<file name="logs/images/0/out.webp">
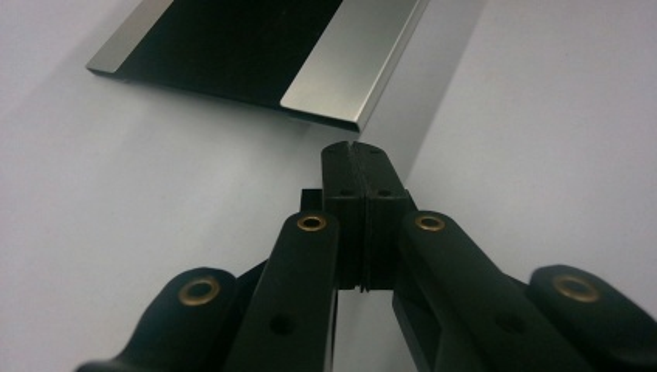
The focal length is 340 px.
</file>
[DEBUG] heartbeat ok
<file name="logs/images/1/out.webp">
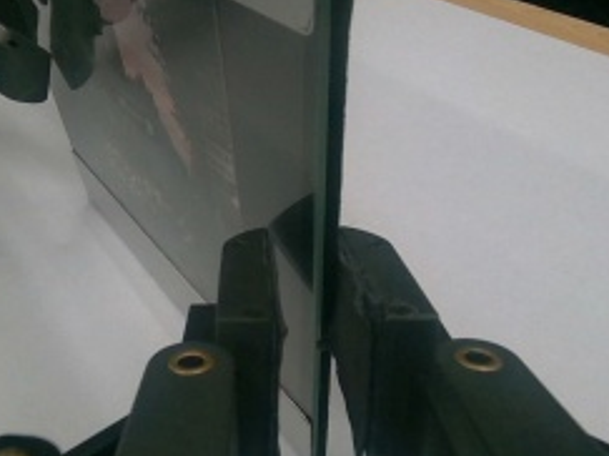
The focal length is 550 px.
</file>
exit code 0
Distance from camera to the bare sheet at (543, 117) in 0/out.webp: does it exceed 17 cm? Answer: Nope
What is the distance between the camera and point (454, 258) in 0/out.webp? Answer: Approx. 6.5 cm
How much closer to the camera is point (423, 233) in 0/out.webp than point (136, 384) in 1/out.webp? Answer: 10.1 cm
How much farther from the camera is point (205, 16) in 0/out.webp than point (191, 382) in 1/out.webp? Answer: 10.9 cm
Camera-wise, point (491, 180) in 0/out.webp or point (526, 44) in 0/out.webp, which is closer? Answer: Point (491, 180) in 0/out.webp
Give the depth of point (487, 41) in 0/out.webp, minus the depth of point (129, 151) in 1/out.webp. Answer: -2.9 cm
